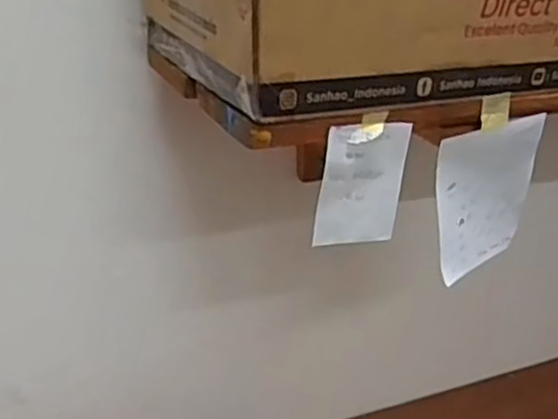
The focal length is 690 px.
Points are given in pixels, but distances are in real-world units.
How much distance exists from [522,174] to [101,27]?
1.529ft

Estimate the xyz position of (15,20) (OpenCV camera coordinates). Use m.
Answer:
(-0.254, -0.177, 0.733)

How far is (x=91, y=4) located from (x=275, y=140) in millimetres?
329

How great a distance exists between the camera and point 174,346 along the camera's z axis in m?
1.026

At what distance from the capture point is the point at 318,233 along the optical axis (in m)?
0.599

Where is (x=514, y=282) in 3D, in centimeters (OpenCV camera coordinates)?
(52.5, 16.3, 151.3)

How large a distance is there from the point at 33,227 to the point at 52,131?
118 mm

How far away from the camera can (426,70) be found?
22.73 inches

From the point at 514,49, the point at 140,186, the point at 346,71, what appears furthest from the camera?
the point at 140,186

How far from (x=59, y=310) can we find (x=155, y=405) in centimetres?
22.2

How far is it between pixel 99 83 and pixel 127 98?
0.041 meters

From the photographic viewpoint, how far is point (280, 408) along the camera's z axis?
112.1 centimetres

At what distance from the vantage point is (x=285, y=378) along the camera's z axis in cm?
111.0

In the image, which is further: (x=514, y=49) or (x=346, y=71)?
(x=514, y=49)

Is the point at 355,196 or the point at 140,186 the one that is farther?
the point at 140,186

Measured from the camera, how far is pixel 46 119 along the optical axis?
806 millimetres

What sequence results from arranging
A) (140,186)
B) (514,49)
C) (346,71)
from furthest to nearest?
(140,186)
(514,49)
(346,71)

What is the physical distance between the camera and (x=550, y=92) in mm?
643

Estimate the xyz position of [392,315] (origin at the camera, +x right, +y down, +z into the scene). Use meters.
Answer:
(0.189, 0.178, 1.139)

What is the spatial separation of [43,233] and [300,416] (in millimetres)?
526

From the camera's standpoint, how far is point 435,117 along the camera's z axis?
0.603m

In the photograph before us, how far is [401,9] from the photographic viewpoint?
1.791ft
